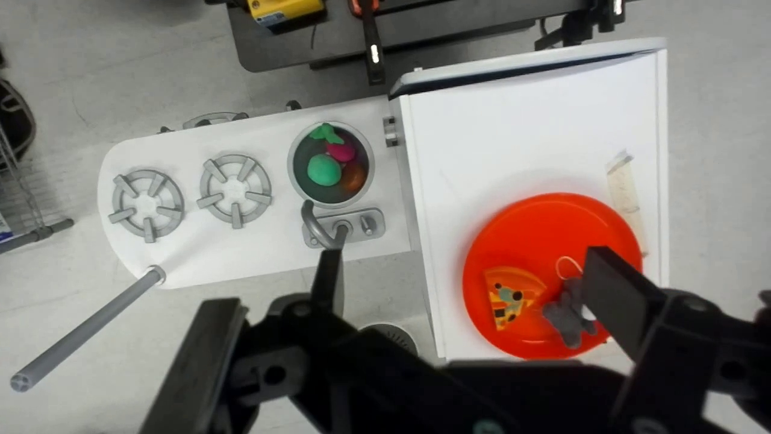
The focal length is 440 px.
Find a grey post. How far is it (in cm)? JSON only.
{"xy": [90, 328], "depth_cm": 67.4}
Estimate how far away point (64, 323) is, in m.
1.427
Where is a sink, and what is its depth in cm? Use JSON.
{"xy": [291, 171], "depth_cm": 84.5}
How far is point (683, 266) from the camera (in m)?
1.345
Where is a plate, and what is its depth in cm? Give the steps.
Position in the image: (541, 231)
Edge pixels: (507, 352), (587, 196)
Span in the image = √((587 - 507)² + (352 - 196)²) = 175 px
Actual span ≈ 18.4 cm
Depth = focal length × actual span / span in the image = 440 × 18.4 / 175 = 46.3 cm
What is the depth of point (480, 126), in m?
0.442
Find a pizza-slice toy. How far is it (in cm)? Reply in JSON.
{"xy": [512, 296], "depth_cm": 46.0}
